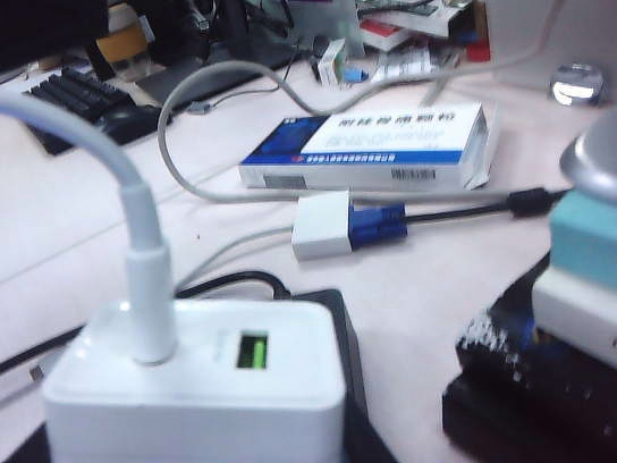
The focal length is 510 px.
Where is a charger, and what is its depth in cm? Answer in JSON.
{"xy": [199, 388], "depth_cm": 7.3}
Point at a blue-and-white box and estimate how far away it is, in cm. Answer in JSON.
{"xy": [368, 145], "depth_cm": 41.8}
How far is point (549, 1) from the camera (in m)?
0.422
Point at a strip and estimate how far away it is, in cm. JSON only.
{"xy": [344, 316], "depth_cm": 25.3}
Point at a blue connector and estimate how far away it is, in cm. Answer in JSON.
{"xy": [378, 222], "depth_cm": 34.0}
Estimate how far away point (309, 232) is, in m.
0.353
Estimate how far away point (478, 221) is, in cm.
33.5
